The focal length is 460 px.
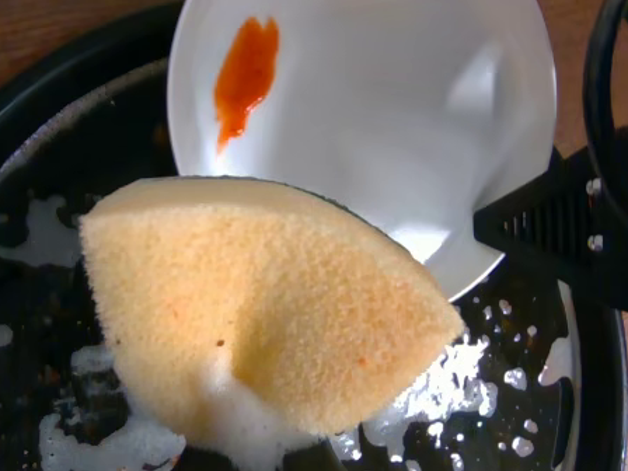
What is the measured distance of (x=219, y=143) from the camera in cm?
18.7

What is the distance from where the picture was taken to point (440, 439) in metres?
0.083

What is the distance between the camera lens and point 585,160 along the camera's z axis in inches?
7.42

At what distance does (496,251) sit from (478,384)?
7.5 cm

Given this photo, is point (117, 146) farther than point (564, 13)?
No

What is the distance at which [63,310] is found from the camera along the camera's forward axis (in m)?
0.171

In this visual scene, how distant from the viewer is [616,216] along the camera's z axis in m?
0.175

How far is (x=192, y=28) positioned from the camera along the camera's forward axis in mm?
165

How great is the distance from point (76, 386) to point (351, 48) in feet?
0.614

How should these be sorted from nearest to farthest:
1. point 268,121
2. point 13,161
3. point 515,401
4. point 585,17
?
point 13,161 < point 268,121 < point 515,401 < point 585,17

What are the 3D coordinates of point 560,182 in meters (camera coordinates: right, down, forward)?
(0.101, -0.022, 0.200)

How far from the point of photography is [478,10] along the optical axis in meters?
0.220

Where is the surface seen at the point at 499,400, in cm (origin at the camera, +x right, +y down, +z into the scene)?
(10.1, 9.0, 26.0)

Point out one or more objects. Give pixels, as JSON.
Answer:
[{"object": "soapy sponge", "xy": [250, 313]}]

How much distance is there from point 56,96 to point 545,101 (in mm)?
221

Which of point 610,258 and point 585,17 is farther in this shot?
point 585,17

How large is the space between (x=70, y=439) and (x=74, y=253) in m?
0.119

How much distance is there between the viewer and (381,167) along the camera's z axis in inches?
8.75
